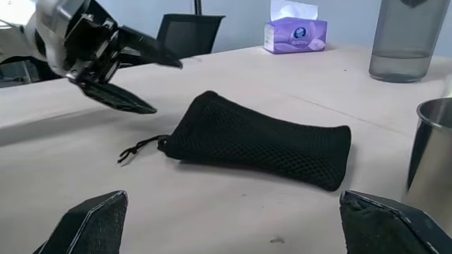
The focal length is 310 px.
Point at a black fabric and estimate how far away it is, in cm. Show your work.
Pixel: (219, 132)
Edge pixels: (180, 122), (347, 156)
Span in the image = sqrt((347 - 180)**2 + (156 - 122)**2) = 170 px
Physical span ~ 14.4 cm
Distance from the camera = focal length * physical span / span in the image = 310 * 14.4 / 170 = 26.3 cm
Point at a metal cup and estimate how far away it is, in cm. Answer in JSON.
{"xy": [431, 176], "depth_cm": 17.2}
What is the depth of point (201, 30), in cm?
102.7
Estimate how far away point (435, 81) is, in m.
0.46
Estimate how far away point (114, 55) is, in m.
0.31
